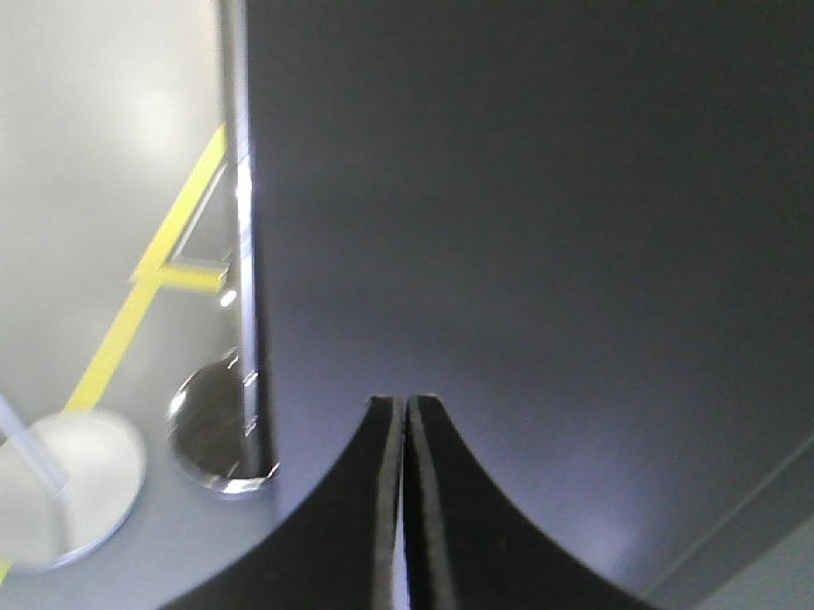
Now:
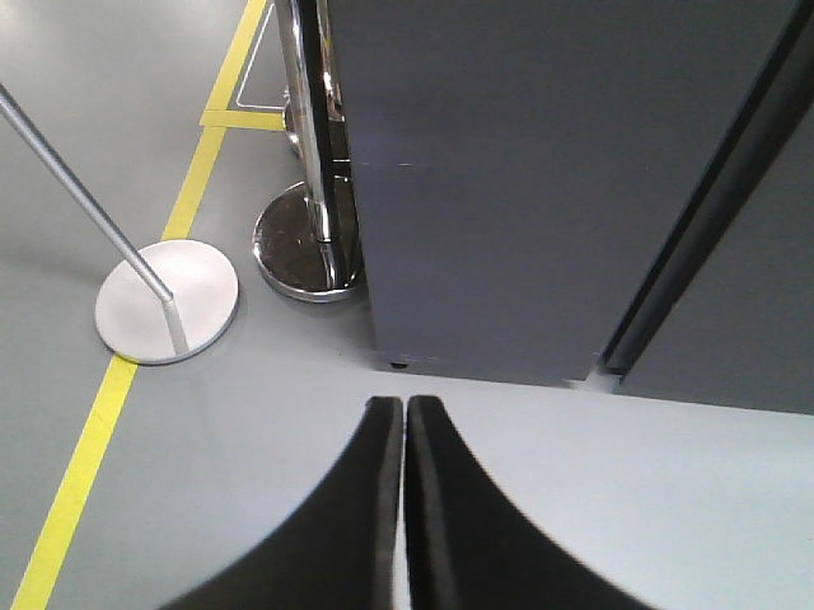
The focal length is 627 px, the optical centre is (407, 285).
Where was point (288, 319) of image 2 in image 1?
[194, 515]
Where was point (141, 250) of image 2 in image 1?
[35, 424]
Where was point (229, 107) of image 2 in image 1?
[166, 262]
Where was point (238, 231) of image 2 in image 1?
[153, 405]
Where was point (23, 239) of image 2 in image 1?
out of view
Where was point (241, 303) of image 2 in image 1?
[143, 492]
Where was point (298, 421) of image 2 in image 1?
out of view
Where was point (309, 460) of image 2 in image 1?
out of view
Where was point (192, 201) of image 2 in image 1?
[107, 366]
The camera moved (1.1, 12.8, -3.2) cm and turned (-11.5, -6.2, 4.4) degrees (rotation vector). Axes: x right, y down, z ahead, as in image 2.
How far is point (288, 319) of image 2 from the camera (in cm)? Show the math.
In image 1: (194, 515)
Lens distortion: small
Without the rotation = (194, 515) rotated by (11.5, 6.2, -4.4) degrees = (288, 388)
Disparity in y = 388 − 319 = 69 px
Pixels from centre = 388 − 285 = 103 px
Depth = (focal length × move down − pixels from centre × move ahead) ÷ disparity = (627 × 12.8 − 103 × (-3.2)) ÷ 69 = (8025.6 − (-329.6)) ÷ 69 = 8355.2 ÷ 69 = 121.1 cm
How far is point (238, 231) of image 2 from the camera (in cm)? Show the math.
In image 1: (153, 405)
Lens distortion: small
Without the rotation = (153, 405) rotated by (11.5, 6.2, -4.4) degrees = (238, 291)
Disparity in y = 291 − 231 = 60 px
Pixels from centre = 291 − 285 = 6 px
Depth = (focal length × move down − pixels from centre × move ahead) ÷ disparity = (627 × 12.8 − 6 × (-3.2)) ÷ 60 = (8025.6 − (-19.2)) ÷ 60 = 8044.8 ÷ 60 = 134.1 cm
